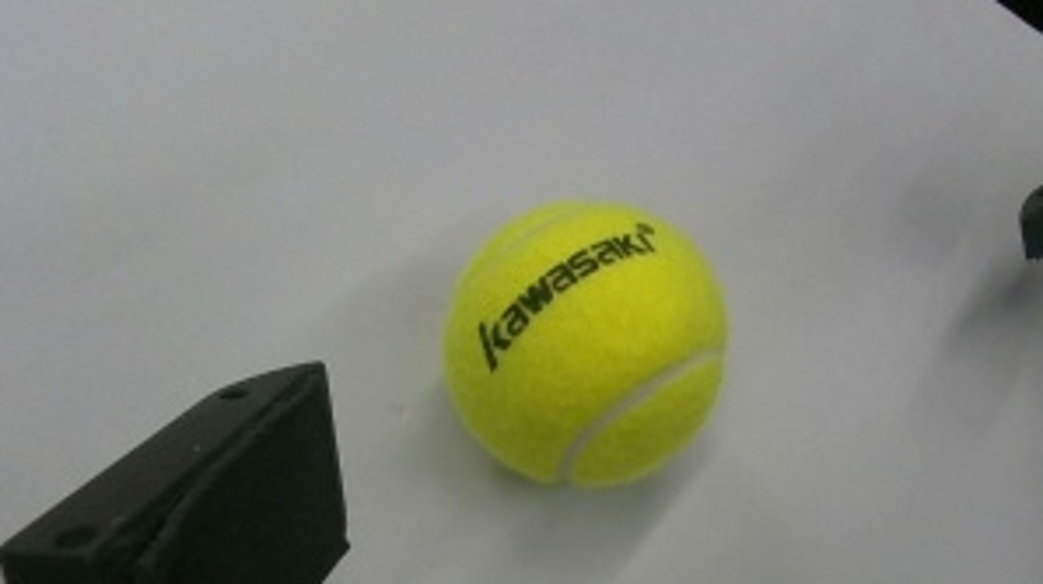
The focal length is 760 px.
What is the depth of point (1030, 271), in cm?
30.6
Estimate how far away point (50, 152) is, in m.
0.196
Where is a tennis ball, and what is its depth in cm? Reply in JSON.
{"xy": [586, 340], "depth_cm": 14.8}
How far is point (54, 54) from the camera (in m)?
0.210
